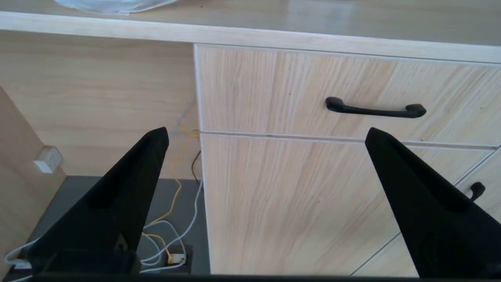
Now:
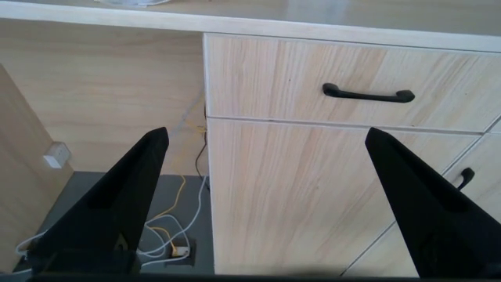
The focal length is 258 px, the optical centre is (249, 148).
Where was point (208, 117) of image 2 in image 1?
[201, 132]
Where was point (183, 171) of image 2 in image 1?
[179, 175]
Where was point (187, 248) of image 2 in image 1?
[183, 255]
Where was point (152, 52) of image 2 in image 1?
[145, 55]
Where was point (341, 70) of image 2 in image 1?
[347, 83]
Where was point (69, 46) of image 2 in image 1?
[57, 48]
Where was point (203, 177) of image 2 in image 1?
[200, 181]
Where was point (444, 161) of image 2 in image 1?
[453, 175]
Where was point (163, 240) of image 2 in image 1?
[159, 248]
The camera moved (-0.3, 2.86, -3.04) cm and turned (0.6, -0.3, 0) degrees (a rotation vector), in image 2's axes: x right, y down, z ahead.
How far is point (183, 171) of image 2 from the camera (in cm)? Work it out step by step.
In image 1: (179, 175)
Lens distortion: small
Corrected for the turn = (179, 175) rotated by (-0.6, 0.3, 0) degrees = (180, 178)
Disparity in y = 178 - 171 = 7 px, too small to triangulate
Depth ≈ 120.7 cm
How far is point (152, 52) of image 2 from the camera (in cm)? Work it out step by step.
In image 1: (145, 55)
Lens distortion: small
Corrected for the turn = (145, 55) rotated by (-0.6, 0.3, 0) degrees = (147, 58)
Disparity in y = 58 - 52 = 6 px, too small to triangulate
Depth ≈ 78.7 cm
